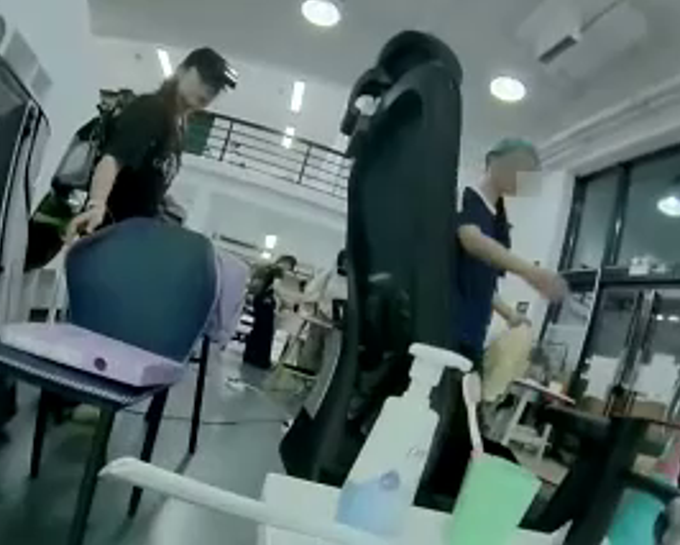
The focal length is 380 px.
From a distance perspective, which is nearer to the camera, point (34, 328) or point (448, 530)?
point (448, 530)

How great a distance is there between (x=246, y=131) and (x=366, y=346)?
6185mm

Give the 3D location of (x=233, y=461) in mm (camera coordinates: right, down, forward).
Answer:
(-428, 767, 1405)

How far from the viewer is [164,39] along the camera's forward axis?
553.2 centimetres

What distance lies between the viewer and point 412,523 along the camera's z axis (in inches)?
12.67

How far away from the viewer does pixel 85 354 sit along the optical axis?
22.42 inches

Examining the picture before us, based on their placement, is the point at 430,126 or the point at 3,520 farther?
the point at 3,520

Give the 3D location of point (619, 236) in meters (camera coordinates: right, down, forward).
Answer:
(3.952, -0.679, 5.163)

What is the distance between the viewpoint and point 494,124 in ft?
21.00

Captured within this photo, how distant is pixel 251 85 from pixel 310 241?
2.73 meters

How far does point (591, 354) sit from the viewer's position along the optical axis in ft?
15.67

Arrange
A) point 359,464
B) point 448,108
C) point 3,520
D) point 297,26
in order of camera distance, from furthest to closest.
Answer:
1. point 297,26
2. point 3,520
3. point 448,108
4. point 359,464

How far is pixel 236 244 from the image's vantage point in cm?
569.2

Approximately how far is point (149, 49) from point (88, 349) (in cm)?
682.8

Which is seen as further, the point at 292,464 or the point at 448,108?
the point at 292,464

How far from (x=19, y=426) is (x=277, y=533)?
53.12 inches

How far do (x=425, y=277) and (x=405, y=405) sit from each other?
0.22 meters

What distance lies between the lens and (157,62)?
226.24 inches

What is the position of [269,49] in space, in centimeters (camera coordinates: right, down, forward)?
(-96.4, -344.6, 578.0)

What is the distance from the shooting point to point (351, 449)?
0.54 metres

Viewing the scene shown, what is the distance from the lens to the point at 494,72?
5680 mm

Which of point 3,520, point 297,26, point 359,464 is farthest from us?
point 297,26

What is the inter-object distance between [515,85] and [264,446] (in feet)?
19.97
